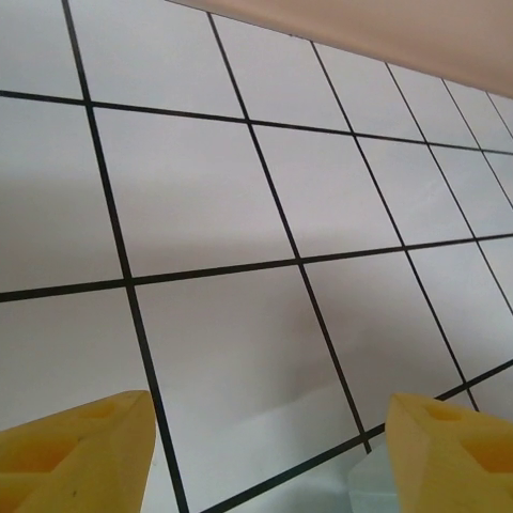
The approach depth from the fingertips to the tile near (17, 216) is about 3.8 inches.
The gripper is lined up with the tile near (17, 216) once it moves 4.1 inches to the left and 0.4 inches up.
